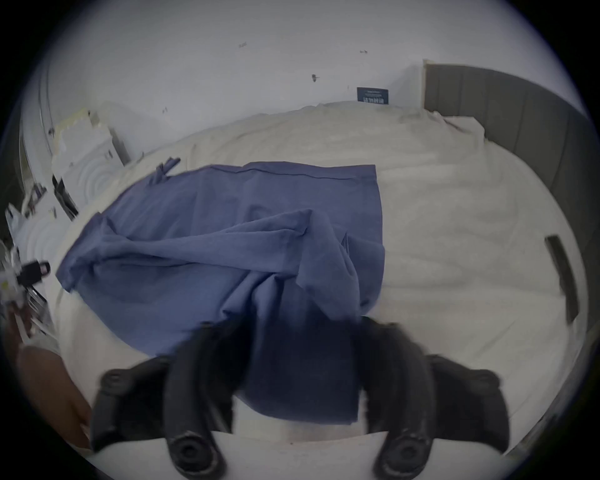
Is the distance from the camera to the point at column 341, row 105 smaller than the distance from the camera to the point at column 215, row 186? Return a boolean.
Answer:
False
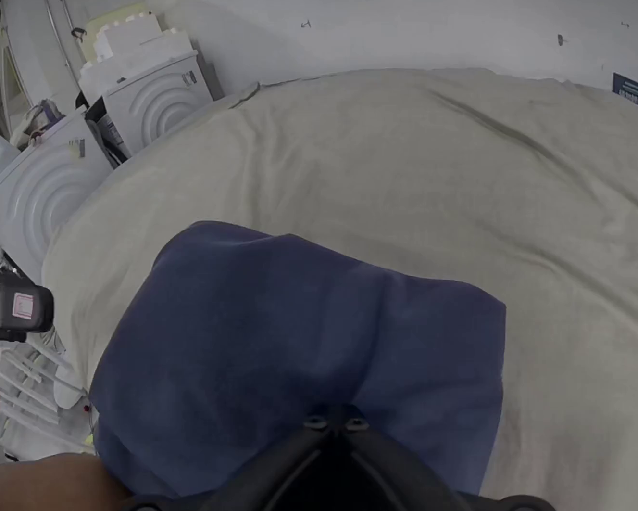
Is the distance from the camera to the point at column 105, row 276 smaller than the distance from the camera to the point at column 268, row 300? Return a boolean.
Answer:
False
